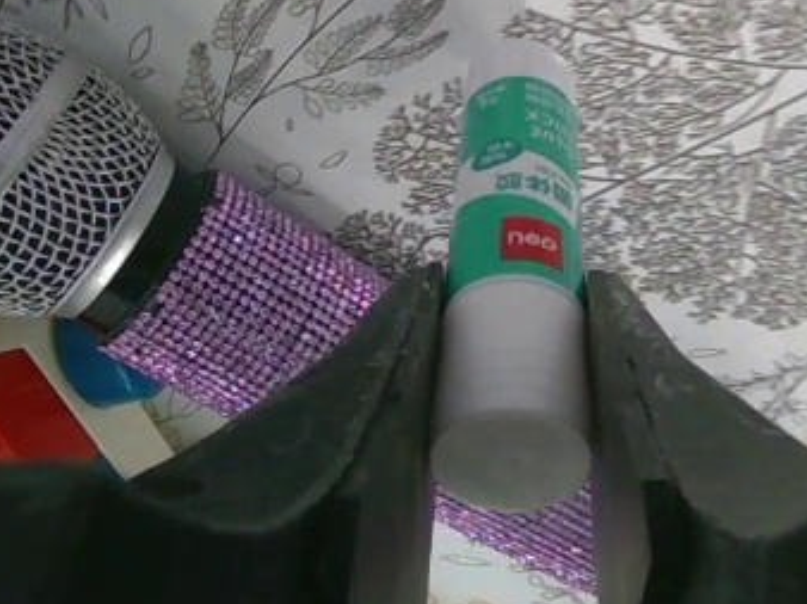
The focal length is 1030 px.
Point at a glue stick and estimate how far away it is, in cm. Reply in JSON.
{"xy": [514, 361], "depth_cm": 12.1}
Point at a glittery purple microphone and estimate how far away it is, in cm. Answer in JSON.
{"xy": [15, 194], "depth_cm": 16.6}
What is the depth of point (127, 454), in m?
0.234
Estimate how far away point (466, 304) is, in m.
0.131
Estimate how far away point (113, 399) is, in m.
0.220
